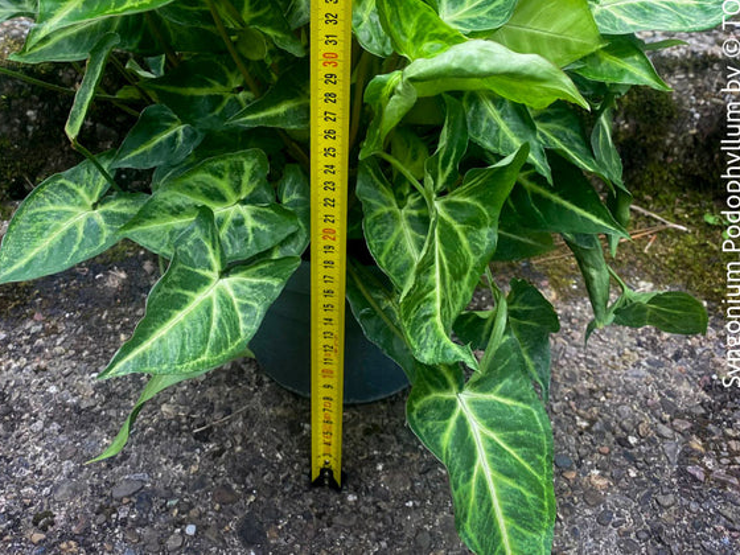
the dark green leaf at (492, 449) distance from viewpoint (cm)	80.6
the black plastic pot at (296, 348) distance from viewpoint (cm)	100.6
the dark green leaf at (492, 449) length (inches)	4.7
